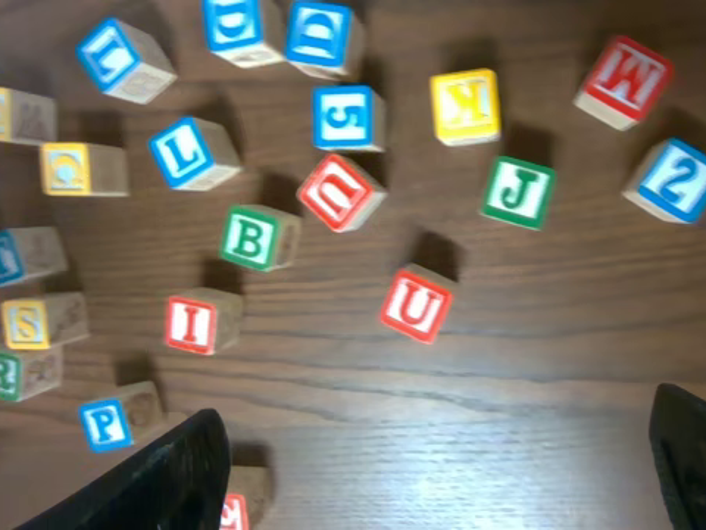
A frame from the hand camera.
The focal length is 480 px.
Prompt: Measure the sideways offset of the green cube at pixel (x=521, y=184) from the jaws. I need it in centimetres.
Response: I'd say 4.6 cm to the right.

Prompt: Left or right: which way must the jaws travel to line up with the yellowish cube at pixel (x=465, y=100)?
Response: I'd say right.

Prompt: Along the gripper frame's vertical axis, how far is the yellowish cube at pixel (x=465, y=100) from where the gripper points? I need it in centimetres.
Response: It's 4.7 cm up.

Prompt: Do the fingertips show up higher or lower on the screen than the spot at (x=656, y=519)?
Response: The fingertips are higher in the shot.

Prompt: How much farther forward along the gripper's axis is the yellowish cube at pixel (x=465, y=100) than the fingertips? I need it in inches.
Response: Approximately 6.7 in.

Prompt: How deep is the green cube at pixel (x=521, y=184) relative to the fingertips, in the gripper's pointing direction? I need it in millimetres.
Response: 153 mm along the approach axis.

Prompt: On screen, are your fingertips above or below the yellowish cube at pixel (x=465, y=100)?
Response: The fingertips appear below the yellowish cube at pixel (x=465, y=100) in the camera image.

